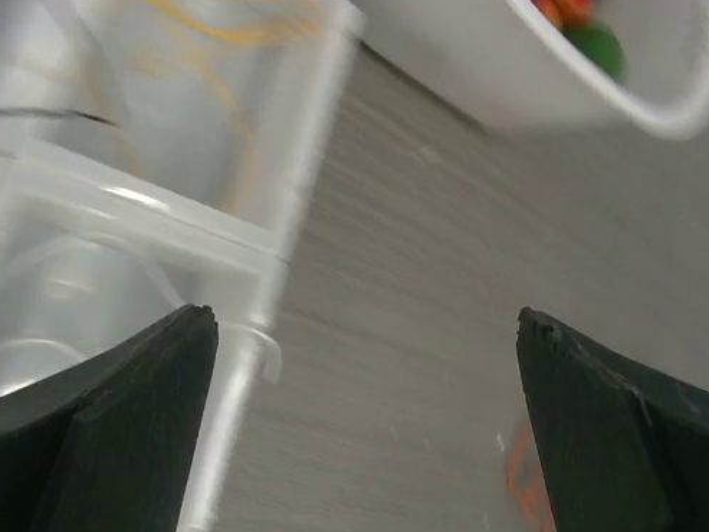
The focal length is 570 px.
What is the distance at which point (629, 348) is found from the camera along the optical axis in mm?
570

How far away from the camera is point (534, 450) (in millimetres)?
483

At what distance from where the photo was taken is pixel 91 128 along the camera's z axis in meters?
0.288

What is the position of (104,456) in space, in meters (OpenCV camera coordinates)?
(-0.038, 0.029, 0.088)

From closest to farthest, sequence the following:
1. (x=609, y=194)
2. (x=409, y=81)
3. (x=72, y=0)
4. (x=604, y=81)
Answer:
(x=72, y=0) < (x=604, y=81) < (x=409, y=81) < (x=609, y=194)

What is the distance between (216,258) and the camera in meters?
0.244

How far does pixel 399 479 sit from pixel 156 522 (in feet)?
1.038

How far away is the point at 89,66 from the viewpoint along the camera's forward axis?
11.29 inches

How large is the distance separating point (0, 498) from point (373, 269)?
0.330 m

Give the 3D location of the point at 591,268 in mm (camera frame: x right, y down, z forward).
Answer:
(229, 2, 534)

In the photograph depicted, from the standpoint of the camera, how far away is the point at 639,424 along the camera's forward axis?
0.079 metres

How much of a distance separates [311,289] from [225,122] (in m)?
0.114

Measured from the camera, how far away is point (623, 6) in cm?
45.1

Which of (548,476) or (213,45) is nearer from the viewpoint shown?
(548,476)

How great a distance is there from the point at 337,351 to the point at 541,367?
0.840 ft

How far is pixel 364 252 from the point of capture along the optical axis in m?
0.384

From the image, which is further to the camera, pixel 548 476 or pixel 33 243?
pixel 33 243

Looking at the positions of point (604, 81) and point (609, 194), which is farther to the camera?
point (609, 194)

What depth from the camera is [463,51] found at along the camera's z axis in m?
0.337

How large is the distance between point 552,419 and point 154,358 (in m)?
0.081

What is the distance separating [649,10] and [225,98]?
34.5cm

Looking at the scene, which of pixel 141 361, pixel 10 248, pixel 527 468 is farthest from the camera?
pixel 527 468

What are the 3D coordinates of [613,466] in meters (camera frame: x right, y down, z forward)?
(0.041, 0.032, 0.088)
